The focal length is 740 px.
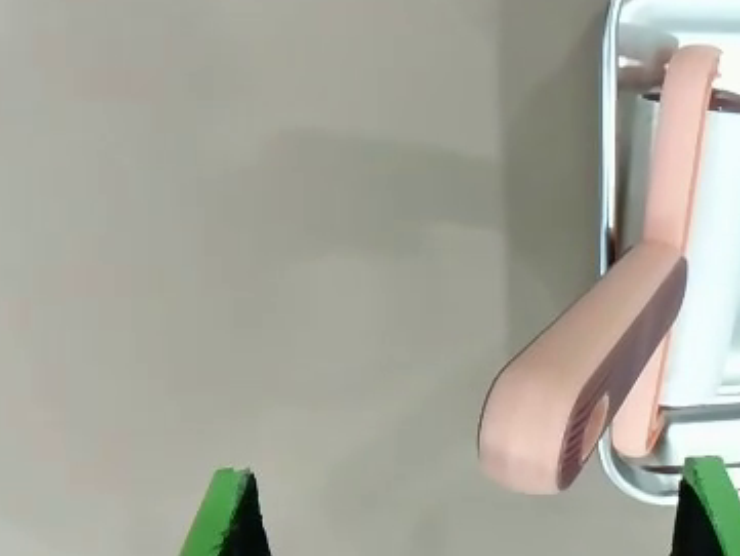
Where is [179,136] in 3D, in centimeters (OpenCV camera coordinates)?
(-7.3, -5.3, 27.2)

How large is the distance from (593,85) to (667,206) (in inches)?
2.64

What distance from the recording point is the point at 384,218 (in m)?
0.272

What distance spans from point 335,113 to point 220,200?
0.181ft

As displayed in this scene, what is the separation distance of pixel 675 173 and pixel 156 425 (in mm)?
235

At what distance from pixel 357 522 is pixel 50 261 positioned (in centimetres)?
17.4

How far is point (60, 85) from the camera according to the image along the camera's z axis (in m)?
0.270

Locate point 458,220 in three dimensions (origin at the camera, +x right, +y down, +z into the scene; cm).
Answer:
(3.2, -2.1, 26.9)

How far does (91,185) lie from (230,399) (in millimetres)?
104

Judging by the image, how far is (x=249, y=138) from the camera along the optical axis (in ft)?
0.881

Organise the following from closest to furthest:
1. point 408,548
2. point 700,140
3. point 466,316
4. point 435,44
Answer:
point 700,140, point 435,44, point 466,316, point 408,548

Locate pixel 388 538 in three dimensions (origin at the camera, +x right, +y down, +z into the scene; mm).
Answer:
(7, 117, 320)

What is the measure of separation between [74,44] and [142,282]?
0.322 feet

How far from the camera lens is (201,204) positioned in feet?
0.916

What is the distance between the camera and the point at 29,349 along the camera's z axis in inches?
12.26

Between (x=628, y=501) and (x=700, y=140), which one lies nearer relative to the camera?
(x=700, y=140)

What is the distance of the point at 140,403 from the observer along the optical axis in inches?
12.30

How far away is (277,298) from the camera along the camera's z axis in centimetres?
28.8

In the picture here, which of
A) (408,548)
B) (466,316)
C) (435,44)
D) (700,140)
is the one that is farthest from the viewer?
(408,548)

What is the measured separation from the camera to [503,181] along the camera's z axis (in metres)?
0.262

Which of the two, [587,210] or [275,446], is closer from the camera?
[587,210]

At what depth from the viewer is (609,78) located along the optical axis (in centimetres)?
19.2

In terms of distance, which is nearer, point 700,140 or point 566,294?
point 700,140
